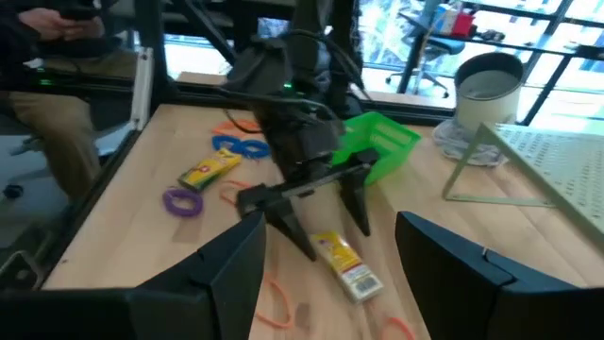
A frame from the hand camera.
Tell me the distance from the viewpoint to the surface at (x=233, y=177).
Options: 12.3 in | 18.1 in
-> 18.1 in
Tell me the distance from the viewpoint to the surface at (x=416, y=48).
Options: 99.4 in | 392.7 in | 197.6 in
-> 99.4 in
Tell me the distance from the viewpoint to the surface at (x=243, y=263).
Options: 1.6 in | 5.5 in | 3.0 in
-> 3.0 in
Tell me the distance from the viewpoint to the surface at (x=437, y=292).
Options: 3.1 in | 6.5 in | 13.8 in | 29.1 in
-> 3.1 in
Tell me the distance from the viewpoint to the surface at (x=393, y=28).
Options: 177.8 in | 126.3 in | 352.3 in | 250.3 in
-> 126.3 in
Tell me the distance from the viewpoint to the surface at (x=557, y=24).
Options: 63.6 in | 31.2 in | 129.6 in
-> 129.6 in
